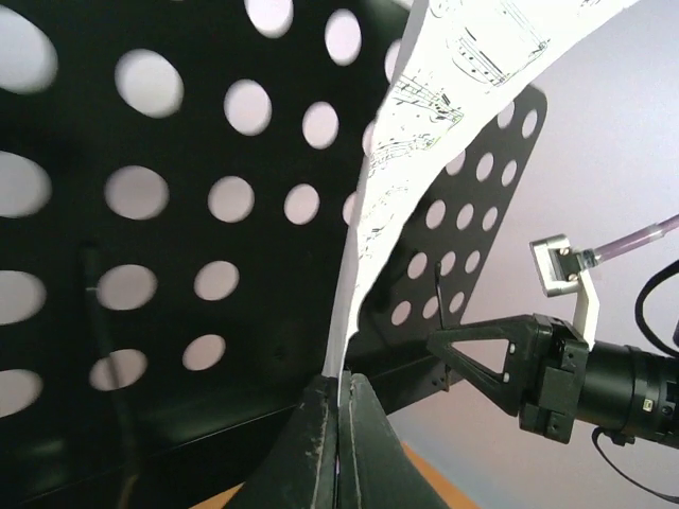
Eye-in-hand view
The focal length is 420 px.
depth of the spot at (188, 164)
approximately 17.9 cm
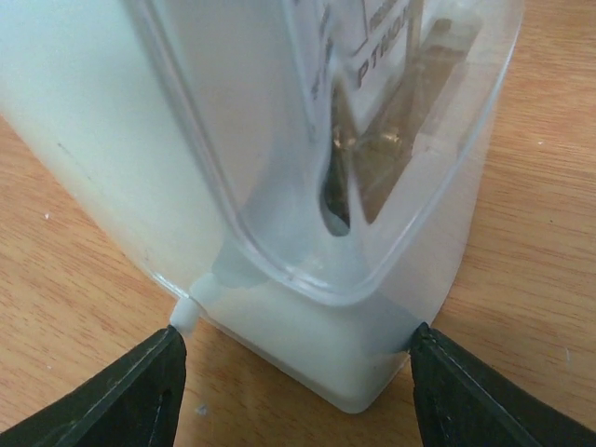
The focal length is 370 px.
depth of the spot at (43, 289)
approximately 12.8 cm
